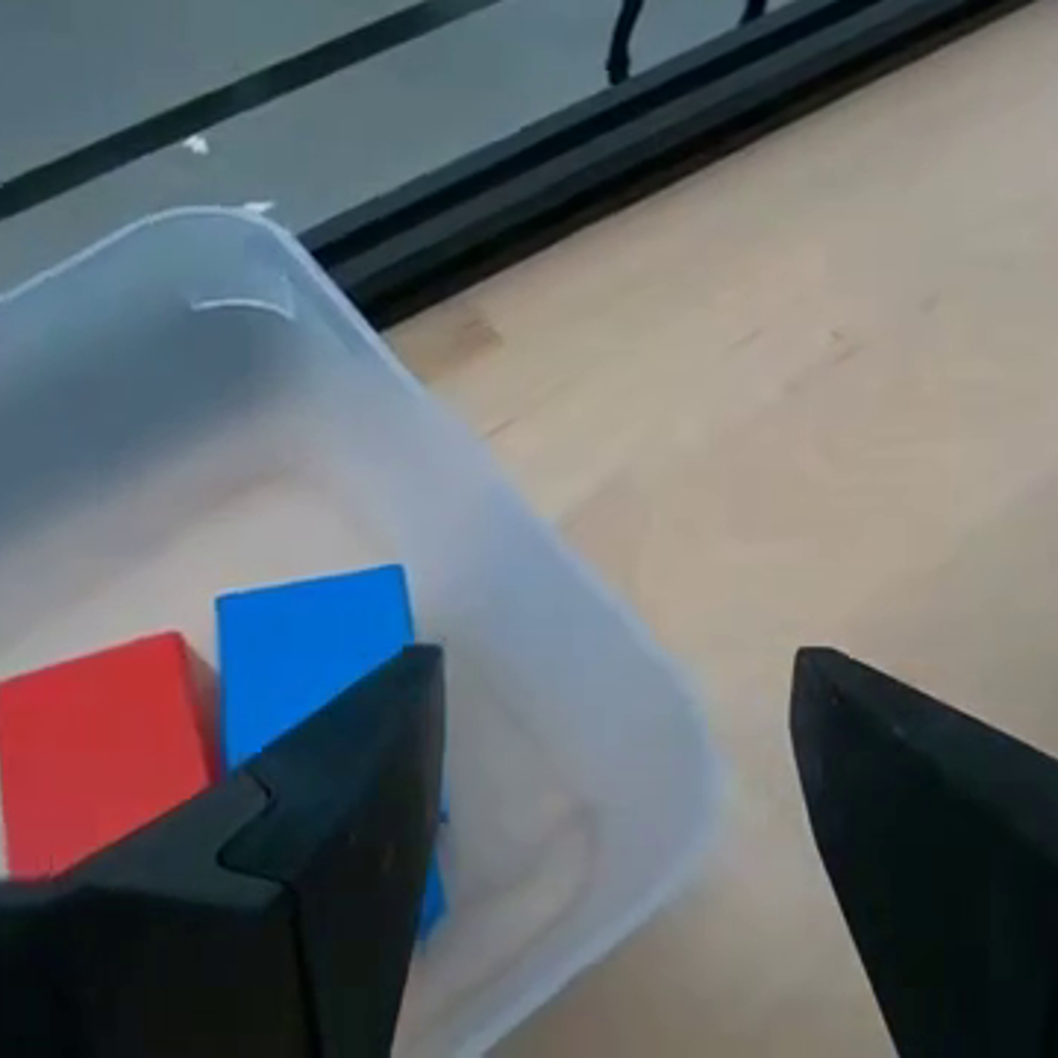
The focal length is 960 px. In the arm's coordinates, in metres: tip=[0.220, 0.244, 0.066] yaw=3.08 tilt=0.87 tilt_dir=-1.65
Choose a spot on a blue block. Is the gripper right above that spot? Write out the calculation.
Blue block: at (307, 630)
Where the gripper would land: (579, 838)
Offset right in the image ~ -0.045 m
Offset up in the image ~ 0.026 m
Image right, in the arm's axes = (cos(yaw), sin(yaw)) = (cos(3.08), sin(3.08)) = (-0.998, 0.062)
Image up, in the arm's axes = (-sin(yaw), cos(yaw)) = (-0.062, -0.998)
Move = offset right * image right + offset up * image up = -0.045 * (-0.998, 0.062) + 0.026 * (-0.062, -0.998) = (0.043, -0.029) m
Goal = tip + move = (0.220, 0.244) + (0.043, -0.029) = (0.263, 0.215) m
Distance to move = sqrt(0.043**2 + (-0.029)**2) = 0.052 m
Lined up (within 0.02 m)? 0.052 >= 0.02, so no
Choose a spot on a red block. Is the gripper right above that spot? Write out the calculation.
Red block: at (104, 724)
Where the gripper would land: (579, 838)
Offset right in the image ~ -0.074 m
Offset up in the image ~ 0.009 m
Image right, in the arm's axes = (cos(yaw), sin(yaw)) = (cos(3.08), sin(3.08)) = (-0.998, 0.062)
Image up, in the arm's axes = (-sin(yaw), cos(yaw)) = (-0.062, -0.998)
Move = offset right * image right + offset up * image up = -0.074 * (-0.998, 0.062) + 0.009 * (-0.062, -0.998) = (0.073, -0.014) m
Goal = tip + move = (0.220, 0.244) + (0.073, -0.014) = (0.293, 0.230) m
Distance to move = sqrt(0.073**2 + (-0.014)**2) = 0.074 m
Lined up (within 0.02 m)? 0.074 >= 0.02, so no
